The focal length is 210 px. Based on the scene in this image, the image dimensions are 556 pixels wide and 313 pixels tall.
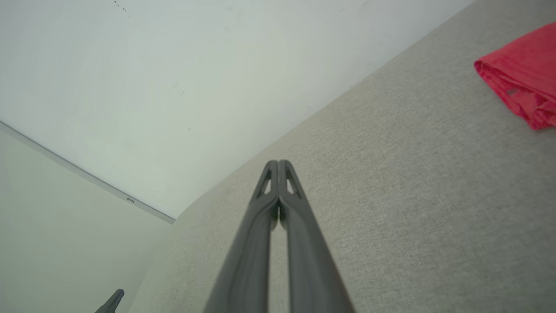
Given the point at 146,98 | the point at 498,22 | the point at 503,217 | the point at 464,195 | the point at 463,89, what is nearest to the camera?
the point at 503,217

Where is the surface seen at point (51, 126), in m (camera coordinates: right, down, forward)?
(-0.941, -0.113, 0.838)

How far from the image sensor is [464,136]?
0.641 ft

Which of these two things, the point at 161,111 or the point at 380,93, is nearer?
the point at 380,93

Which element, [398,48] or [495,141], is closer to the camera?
[495,141]

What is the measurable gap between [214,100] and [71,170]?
85.7cm

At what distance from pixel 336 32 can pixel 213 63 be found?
35.3 centimetres

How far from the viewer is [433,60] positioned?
295mm

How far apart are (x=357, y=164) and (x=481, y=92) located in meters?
0.146

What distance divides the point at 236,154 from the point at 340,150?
0.577m

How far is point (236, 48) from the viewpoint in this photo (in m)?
0.590

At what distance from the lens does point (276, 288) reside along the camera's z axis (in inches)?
9.46

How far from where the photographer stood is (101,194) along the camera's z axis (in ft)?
3.335

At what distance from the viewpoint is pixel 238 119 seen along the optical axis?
0.731 meters

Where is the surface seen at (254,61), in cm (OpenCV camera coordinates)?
(-6.4, -26.7, 60.6)

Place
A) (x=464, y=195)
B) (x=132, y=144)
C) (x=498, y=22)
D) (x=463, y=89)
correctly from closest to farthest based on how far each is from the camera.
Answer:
(x=464, y=195)
(x=463, y=89)
(x=498, y=22)
(x=132, y=144)

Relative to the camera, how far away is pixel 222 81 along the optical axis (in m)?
0.653

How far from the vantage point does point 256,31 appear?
559 mm

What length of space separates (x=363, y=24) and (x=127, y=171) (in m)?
1.090

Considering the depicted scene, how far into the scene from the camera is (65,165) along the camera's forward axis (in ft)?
3.166

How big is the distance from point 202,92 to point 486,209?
2.314ft

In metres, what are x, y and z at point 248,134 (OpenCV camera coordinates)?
(-0.102, -0.069, 0.765)

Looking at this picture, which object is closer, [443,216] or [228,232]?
[443,216]
